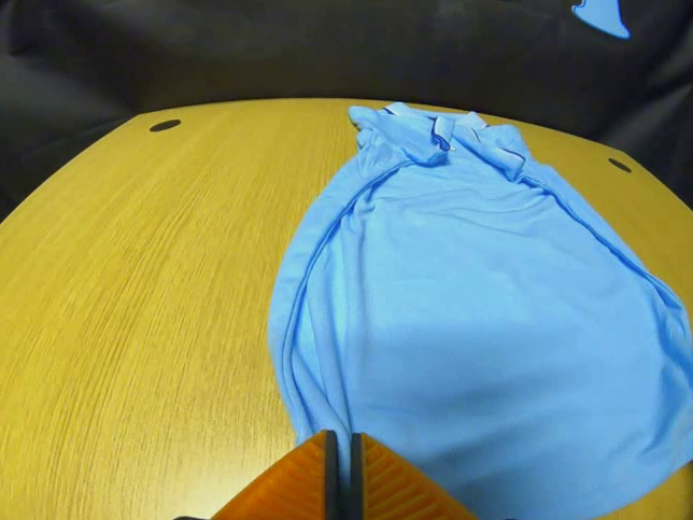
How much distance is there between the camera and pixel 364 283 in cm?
21.6

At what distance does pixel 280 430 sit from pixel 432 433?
74 mm

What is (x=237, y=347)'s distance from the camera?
0.178 metres

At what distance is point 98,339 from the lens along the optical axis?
173mm

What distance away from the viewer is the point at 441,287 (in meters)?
0.215

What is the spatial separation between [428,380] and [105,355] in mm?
191

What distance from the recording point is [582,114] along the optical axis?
1.812ft

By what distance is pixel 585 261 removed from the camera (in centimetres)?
24.5

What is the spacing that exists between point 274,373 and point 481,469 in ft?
0.390

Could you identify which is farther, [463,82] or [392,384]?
[463,82]

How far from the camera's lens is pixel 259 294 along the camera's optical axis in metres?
0.209

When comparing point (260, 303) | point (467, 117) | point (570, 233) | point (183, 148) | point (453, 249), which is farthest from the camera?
point (467, 117)

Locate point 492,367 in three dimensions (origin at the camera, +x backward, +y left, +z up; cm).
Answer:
(-17.0, -8.1, -6.6)

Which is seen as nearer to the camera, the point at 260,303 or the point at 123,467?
the point at 123,467

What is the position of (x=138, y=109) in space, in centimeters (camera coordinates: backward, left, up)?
(-55.2, 42.3, 36.9)

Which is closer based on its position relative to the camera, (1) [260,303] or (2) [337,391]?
(2) [337,391]

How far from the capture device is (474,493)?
0.116 meters

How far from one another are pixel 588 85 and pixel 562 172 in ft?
1.175

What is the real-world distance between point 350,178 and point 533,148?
355mm

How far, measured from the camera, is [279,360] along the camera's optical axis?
0.169 metres

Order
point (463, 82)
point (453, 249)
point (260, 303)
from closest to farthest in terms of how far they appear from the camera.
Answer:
point (260, 303) < point (453, 249) < point (463, 82)

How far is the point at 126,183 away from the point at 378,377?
35.5 centimetres

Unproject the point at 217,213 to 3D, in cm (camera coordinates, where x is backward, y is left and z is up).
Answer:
(-27.5, 10.8, 4.7)
